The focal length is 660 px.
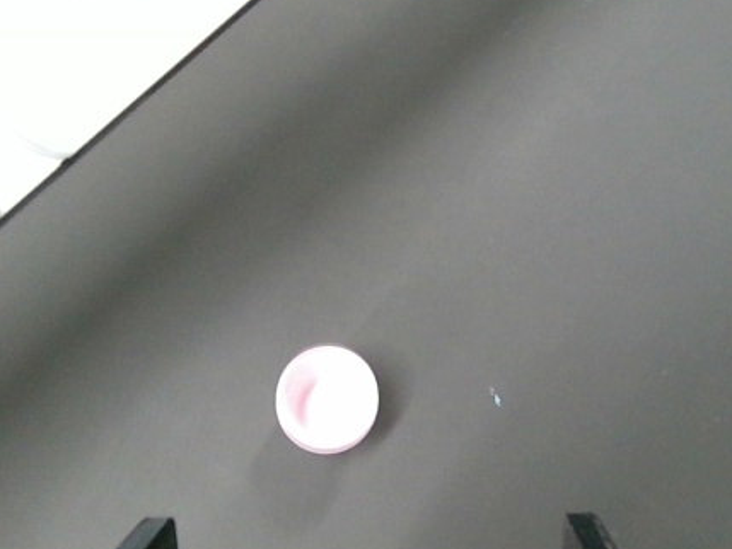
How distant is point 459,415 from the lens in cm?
57.4

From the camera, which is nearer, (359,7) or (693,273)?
(693,273)

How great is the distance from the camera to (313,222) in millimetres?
620

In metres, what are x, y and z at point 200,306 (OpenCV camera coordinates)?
(-0.144, 0.028, 0.591)

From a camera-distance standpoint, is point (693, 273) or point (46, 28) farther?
point (46, 28)

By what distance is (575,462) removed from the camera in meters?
0.56

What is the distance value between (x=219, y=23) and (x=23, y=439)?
1.405 ft

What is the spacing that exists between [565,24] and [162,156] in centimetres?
43.5

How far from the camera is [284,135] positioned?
25.37 inches

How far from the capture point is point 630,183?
0.65 meters

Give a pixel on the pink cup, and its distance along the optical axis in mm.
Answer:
[328, 399], 509 mm

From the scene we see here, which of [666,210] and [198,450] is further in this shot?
[666,210]

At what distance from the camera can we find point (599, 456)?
1.863 ft

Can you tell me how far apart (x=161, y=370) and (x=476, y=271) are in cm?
29.3

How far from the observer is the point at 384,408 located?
0.57 metres

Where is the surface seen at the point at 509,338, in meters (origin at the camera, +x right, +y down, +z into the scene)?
(0.132, 0.059, 0.597)

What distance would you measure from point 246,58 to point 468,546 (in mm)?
500

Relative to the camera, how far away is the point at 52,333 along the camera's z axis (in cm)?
57.6
